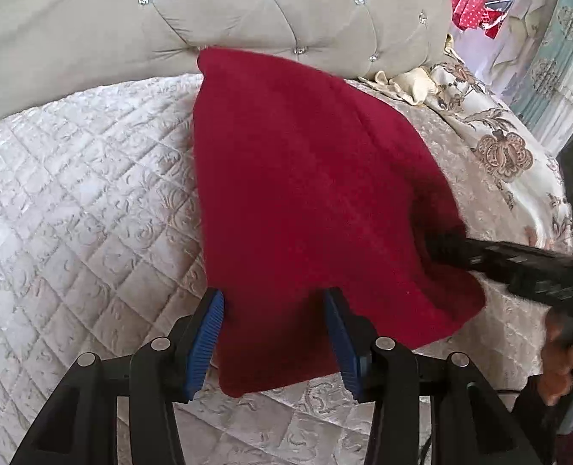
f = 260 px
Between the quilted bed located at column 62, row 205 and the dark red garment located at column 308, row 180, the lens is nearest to the dark red garment.
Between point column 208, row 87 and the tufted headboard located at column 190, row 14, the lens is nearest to point column 208, row 87.
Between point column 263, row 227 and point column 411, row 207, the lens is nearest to point column 263, row 227.
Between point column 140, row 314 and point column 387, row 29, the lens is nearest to point column 140, row 314.
